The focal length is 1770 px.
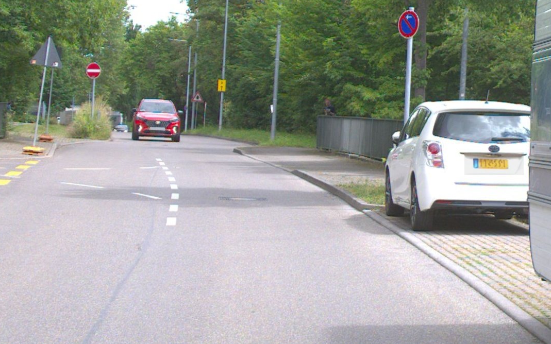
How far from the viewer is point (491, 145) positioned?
69.5 ft

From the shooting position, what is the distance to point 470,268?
1690 cm

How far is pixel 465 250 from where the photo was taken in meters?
19.1

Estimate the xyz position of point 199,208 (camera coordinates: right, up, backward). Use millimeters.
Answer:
(-1133, -543, -26292)

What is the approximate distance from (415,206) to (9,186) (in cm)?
914

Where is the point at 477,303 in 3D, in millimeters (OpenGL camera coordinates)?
(1623, -1050, -14136)

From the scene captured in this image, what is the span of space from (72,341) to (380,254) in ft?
24.6

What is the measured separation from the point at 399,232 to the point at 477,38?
1452cm

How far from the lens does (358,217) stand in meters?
24.5

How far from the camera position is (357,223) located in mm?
23450

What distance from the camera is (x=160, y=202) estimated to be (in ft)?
90.4

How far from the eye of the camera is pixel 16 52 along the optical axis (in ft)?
163

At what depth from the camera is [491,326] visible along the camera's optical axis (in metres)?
12.8

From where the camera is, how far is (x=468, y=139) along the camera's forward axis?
21.4 m

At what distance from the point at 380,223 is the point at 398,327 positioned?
1082cm

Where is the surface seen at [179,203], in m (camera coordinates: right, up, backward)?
(-1.48, -0.49, -27.50)
